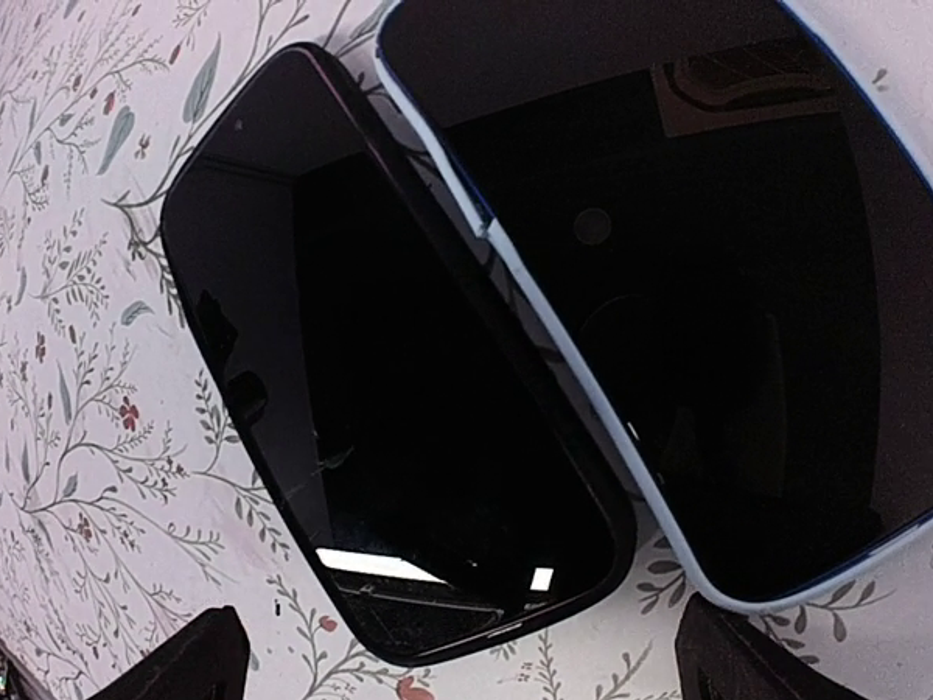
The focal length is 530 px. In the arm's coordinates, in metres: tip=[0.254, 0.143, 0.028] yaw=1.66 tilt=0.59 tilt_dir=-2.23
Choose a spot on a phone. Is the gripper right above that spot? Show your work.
Phone: pixel (453, 504)
Spot straight below the gripper: (484, 616)
Offset right in the image ~ -0.007 m
Offset up in the image ~ 0.025 m
Image right, in the arm's axes = (cos(yaw), sin(yaw)) = (cos(1.66), sin(1.66)) = (-0.089, 0.996)
Image up, in the arm's axes = (-sin(yaw), cos(yaw)) = (-0.996, -0.089)
Move = offset right * image right + offset up * image up = -0.007 * (-0.089, 0.996) + 0.025 * (-0.996, -0.089) = (-0.024, -0.009) m
Target = tip + move = (0.254, 0.143) + (-0.024, -0.009) = (0.230, 0.134) m
Length of the move = sqrt((-0.024)**2 + (-0.009)**2) = 0.026 m
Lined up (within 0.02 m)? 0.026 >= 0.02, so no
